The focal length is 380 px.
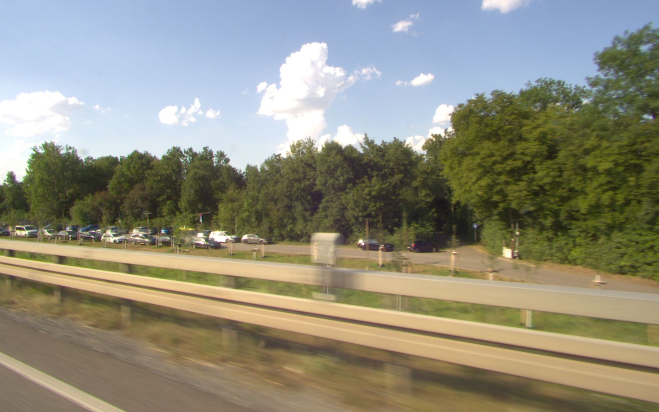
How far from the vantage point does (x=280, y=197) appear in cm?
6078

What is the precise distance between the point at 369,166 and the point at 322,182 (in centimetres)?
855

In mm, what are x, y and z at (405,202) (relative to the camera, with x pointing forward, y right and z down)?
(53986, 10747, -446)

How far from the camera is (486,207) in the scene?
40.6 meters

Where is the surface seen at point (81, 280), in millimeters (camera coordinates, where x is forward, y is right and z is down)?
(5255, -3512, 1008)

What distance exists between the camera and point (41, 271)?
19.4 ft

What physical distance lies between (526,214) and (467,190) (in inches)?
244

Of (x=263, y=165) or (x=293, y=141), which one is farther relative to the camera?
(x=293, y=141)

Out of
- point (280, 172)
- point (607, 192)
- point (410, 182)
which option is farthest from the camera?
point (280, 172)

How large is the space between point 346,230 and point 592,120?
30.5 m

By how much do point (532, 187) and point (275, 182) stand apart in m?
44.2

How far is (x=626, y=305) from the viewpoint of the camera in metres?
25.3

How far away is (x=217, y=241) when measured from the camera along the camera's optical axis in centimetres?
5138

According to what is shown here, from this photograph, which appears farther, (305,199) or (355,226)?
(305,199)

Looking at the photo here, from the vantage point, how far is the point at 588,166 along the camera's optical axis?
100 ft

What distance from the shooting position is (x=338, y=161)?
50800 millimetres

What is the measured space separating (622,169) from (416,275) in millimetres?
17681

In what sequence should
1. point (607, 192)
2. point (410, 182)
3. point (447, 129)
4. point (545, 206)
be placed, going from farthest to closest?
point (447, 129), point (410, 182), point (545, 206), point (607, 192)

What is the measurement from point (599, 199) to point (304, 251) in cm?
3051

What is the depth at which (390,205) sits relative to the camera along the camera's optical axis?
55.7 m

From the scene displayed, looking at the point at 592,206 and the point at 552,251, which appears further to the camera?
the point at 552,251

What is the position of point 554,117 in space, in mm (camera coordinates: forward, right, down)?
(35723, 20824, -7874)

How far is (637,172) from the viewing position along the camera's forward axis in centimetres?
3297
